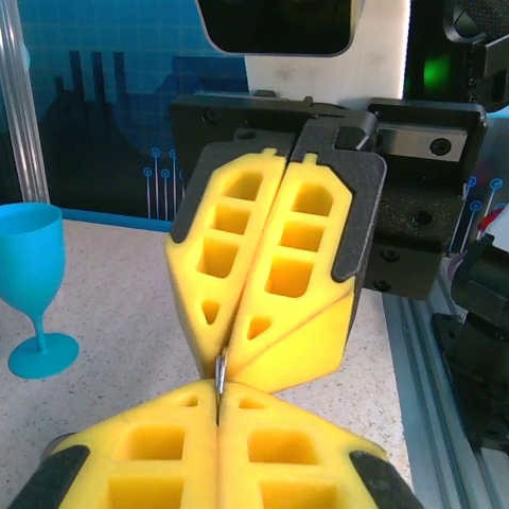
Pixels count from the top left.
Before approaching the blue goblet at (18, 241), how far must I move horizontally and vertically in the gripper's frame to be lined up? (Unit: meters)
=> 0.172 meters to the left and 0.077 meters down.
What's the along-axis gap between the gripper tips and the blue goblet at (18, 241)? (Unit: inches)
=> Approximately 9.8 inches.
